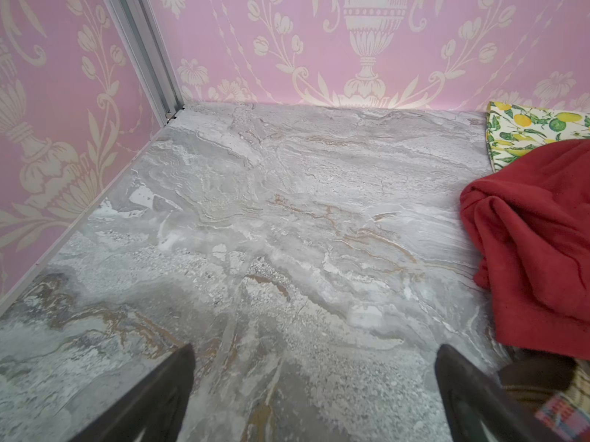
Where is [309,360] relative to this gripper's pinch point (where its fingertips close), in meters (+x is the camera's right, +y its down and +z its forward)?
(0.002, 0.030, 0.059)

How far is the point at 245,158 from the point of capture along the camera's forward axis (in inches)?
11.60

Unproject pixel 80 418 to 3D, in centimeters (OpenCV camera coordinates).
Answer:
(-11.4, 9.9, 14.5)

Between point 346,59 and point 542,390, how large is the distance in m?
0.39

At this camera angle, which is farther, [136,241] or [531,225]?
[136,241]

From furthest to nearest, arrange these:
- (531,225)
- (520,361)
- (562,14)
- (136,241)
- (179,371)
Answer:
(562,14) → (136,241) → (531,225) → (520,361) → (179,371)

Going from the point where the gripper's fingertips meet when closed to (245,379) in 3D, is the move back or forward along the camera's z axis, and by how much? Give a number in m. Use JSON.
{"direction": "forward", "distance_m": 0.055}

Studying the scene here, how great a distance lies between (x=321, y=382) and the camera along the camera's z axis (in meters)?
0.14

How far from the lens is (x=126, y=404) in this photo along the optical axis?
0.231 ft

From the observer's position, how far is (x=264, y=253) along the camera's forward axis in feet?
0.68

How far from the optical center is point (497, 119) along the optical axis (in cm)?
31.0

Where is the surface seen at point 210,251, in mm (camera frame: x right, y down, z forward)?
(-68, 23, 211)

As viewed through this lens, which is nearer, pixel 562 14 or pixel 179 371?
pixel 179 371

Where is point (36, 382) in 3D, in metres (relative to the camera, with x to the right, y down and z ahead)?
(-0.149, 0.087, 0.158)

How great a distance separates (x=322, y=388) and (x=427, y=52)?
0.41 m

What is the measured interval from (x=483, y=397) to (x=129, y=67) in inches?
19.31

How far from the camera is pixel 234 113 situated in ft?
1.20

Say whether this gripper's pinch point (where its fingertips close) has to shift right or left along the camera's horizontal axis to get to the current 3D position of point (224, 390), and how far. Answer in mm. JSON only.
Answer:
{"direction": "left", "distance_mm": 47}

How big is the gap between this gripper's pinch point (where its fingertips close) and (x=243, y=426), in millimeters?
75

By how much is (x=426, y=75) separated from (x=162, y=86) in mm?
409

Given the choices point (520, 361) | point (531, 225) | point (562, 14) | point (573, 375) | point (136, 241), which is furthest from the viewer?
point (562, 14)

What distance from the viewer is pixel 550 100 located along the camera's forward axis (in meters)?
0.35

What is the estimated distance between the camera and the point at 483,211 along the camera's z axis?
18.8cm

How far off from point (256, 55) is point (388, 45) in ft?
0.64

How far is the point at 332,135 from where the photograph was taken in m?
0.32

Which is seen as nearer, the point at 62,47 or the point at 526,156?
the point at 526,156

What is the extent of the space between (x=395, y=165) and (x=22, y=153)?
374 mm
